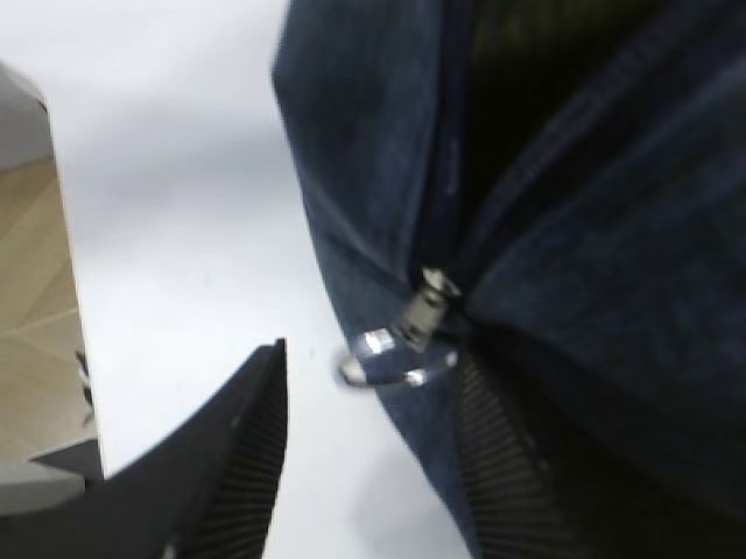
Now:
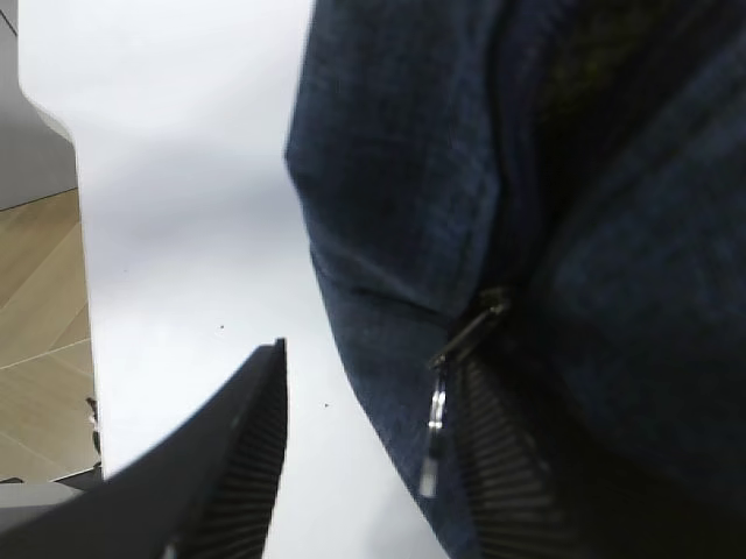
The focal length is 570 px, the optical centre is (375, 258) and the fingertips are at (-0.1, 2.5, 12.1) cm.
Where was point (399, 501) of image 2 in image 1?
[392, 452]
